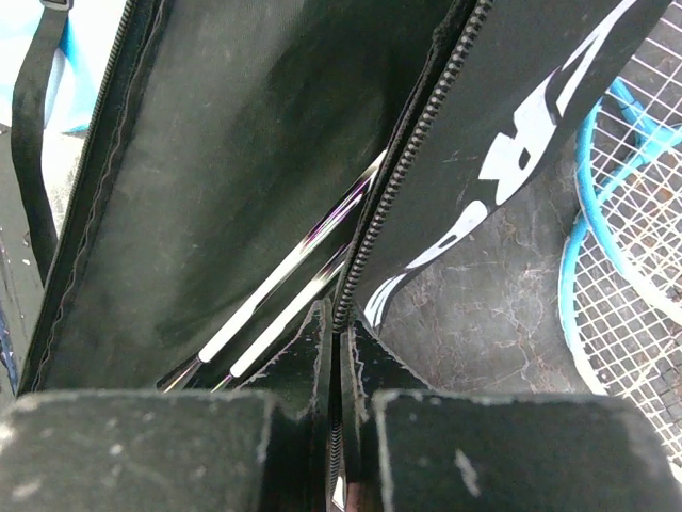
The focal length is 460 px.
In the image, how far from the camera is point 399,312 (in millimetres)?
295

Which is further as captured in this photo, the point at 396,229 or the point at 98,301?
the point at 98,301

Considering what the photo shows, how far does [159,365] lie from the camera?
27.2cm

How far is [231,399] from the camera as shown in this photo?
3.4 centimetres

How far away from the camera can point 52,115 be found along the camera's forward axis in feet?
1.006

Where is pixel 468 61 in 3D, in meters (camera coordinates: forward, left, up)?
(0.094, -0.026, 0.040)

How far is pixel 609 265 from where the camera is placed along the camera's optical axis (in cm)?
26.1

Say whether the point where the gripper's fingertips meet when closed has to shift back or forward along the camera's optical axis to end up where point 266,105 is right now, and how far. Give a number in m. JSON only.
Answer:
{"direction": "forward", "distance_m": 0.088}

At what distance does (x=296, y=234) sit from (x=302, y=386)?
6.91 inches

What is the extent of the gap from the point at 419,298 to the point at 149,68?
0.641 ft

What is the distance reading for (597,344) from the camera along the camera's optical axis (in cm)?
26.9

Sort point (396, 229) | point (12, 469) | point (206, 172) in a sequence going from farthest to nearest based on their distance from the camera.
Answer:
point (206, 172), point (396, 229), point (12, 469)

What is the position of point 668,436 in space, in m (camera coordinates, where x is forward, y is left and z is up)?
(0.269, -0.194, -0.107)

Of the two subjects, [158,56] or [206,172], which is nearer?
[158,56]

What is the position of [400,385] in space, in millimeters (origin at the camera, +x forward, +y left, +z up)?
(81, -10, -23)

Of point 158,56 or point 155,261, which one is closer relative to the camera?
point 158,56

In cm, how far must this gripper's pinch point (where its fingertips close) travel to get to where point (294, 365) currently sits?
5.9

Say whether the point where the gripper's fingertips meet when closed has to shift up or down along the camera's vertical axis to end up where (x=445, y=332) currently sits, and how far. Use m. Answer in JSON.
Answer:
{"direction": "down", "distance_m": 0.031}

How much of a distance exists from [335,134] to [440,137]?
0.144m

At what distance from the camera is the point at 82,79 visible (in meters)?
0.299

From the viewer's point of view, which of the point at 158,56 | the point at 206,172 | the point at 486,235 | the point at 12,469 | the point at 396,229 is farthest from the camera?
the point at 486,235

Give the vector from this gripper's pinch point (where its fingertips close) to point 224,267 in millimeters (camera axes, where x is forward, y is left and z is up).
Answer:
(109, 64, 11)

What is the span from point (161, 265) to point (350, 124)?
0.419 feet

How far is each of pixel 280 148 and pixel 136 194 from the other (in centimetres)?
7.8

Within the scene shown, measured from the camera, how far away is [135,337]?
0.869 ft

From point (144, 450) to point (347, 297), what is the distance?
86 mm

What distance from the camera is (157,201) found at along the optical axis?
0.793 ft
